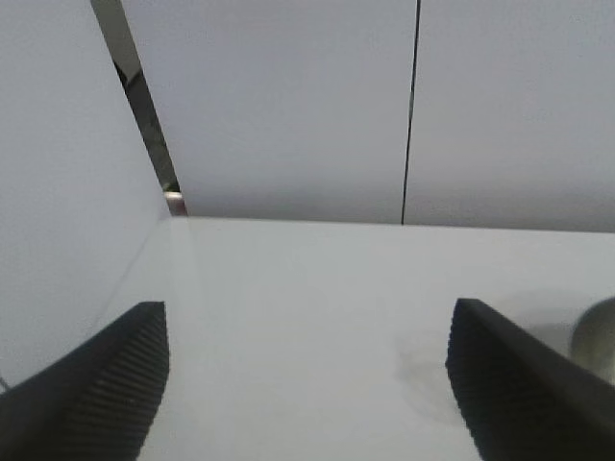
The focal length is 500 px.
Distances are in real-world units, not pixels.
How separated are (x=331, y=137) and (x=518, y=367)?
66.9cm

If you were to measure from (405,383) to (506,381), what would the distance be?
1.623ft

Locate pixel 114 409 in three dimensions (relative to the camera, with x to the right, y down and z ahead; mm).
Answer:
(-37, 36, 93)

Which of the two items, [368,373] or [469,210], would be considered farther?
[469,210]

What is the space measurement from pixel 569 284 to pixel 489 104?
0.853ft

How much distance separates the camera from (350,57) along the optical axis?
2.142 feet

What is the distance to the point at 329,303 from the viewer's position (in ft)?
2.139

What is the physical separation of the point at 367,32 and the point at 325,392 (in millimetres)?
438

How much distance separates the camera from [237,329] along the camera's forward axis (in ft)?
2.058

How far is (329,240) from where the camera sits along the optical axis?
0.738 metres

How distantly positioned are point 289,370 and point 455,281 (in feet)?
0.825

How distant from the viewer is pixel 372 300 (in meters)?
0.651

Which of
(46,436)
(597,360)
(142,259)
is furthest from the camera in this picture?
(142,259)

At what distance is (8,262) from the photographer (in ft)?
1.599

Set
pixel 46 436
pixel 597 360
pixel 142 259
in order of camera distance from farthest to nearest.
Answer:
pixel 142 259, pixel 597 360, pixel 46 436

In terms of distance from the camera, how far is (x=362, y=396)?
550 millimetres

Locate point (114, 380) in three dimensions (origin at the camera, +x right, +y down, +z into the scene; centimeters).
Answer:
(-3.7, 3.0, 9.2)

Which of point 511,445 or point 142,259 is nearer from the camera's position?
point 511,445

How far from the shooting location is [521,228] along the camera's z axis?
81.8 cm

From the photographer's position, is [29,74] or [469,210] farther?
[469,210]

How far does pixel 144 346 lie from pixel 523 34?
0.628 m

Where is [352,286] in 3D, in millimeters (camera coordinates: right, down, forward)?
(52, 93, 669)

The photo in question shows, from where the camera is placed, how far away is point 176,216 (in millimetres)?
883
